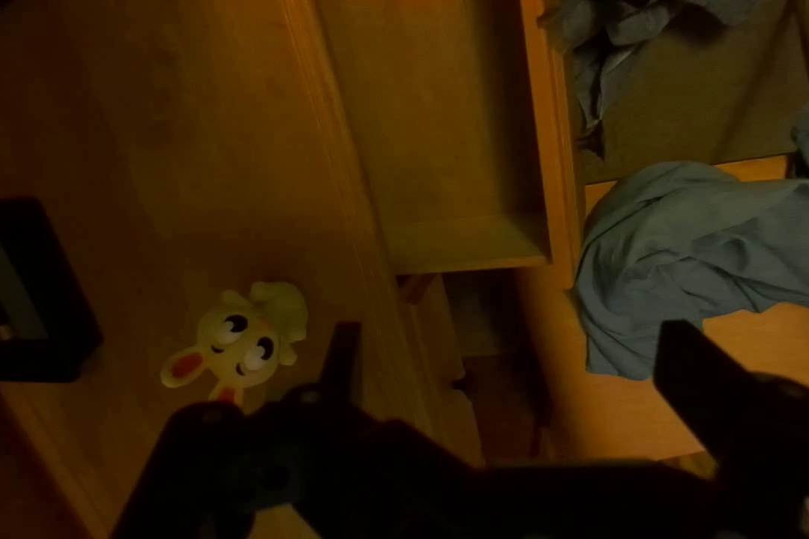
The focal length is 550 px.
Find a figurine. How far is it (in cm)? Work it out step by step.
Location: (248, 337)
Edges: (204, 314), (275, 372)
Apparent size = sqrt((275 - 204)^2 + (372 - 314)^2) = 92 px
Real size: about 6.0 cm
Depth = focal length * real size / apparent size = 550 * 6.0 / 92 = 35.9 cm
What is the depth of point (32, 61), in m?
0.41
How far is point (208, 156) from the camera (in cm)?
40.3
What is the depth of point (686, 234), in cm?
58.4
